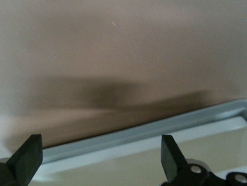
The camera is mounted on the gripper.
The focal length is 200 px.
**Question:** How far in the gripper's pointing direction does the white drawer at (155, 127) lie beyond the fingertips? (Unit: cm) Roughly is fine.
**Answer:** ~4 cm

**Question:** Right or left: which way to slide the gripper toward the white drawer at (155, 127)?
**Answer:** right

